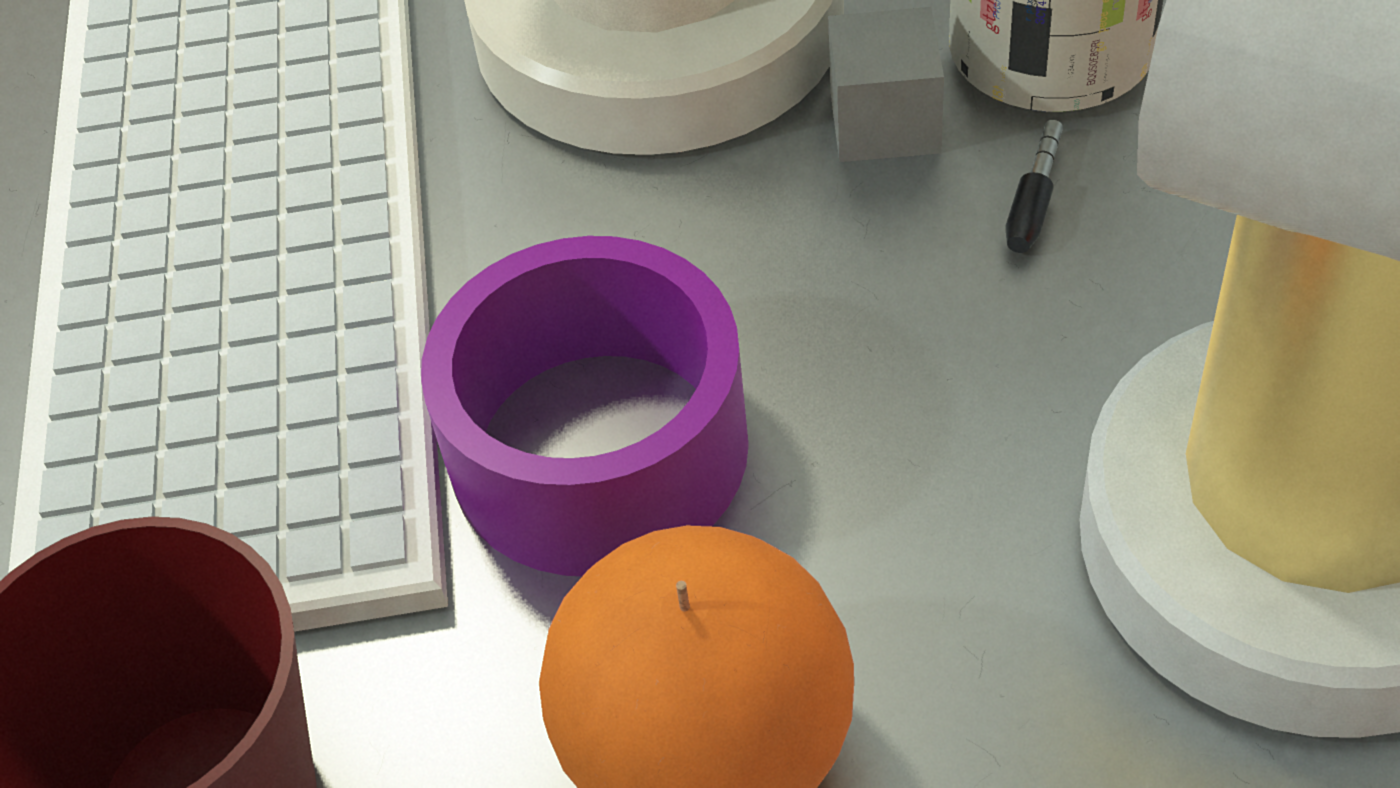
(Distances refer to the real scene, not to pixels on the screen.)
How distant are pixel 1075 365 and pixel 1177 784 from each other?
146 mm

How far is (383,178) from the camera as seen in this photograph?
2.117 feet

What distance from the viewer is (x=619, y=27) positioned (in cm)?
65.5

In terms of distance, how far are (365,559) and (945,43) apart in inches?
11.67

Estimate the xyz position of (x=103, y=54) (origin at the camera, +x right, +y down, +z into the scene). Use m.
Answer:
(-0.223, -0.127, 0.698)

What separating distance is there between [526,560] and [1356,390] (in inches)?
9.69

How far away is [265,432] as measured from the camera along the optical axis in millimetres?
583

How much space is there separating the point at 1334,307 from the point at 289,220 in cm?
36.0

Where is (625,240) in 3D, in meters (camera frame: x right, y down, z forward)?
(-0.023, -0.047, 0.576)

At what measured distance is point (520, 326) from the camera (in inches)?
23.10

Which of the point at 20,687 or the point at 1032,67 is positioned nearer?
the point at 20,687

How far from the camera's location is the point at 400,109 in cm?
67.1

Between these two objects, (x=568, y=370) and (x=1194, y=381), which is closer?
(x=1194, y=381)

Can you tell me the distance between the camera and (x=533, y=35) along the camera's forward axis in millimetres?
658

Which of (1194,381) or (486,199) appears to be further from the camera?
(486,199)

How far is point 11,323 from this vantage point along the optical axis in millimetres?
640

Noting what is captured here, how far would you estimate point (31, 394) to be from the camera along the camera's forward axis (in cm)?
60.1
